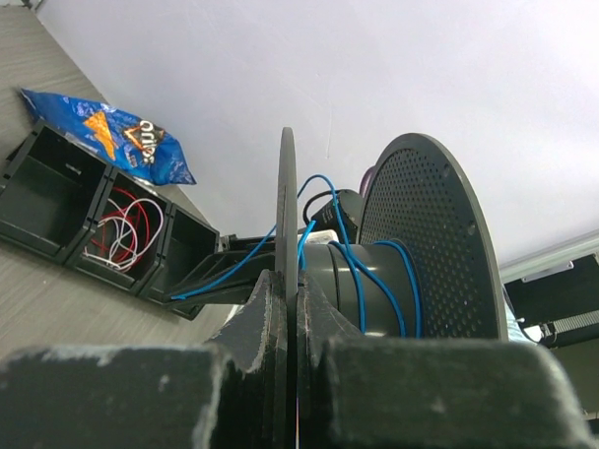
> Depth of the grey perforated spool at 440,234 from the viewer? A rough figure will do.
About 15 cm.
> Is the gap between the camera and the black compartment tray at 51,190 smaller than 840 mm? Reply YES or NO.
YES.
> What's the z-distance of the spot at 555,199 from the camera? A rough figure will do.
About 78 cm.
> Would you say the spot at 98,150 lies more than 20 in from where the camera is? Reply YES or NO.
YES.
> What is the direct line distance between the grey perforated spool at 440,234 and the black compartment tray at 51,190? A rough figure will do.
About 65 cm.
